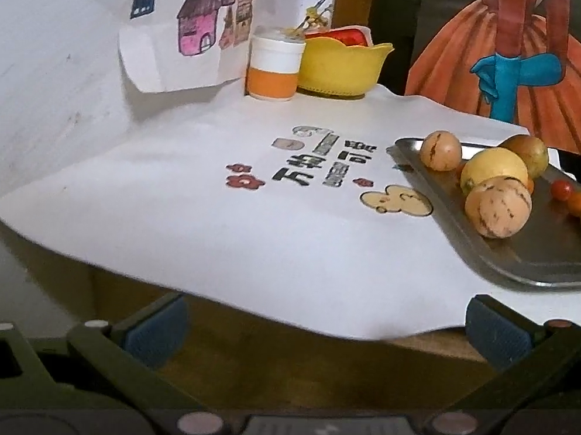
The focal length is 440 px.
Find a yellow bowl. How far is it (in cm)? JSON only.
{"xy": [334, 68], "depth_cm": 69.9}
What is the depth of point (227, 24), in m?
0.519
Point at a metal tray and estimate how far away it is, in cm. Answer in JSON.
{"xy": [552, 252], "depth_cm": 30.8}
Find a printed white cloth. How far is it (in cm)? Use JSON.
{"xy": [263, 207], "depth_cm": 30.9}
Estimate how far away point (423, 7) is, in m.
1.027
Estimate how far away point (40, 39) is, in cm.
25.1
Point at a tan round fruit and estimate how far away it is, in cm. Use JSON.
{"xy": [442, 152], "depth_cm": 44.3}
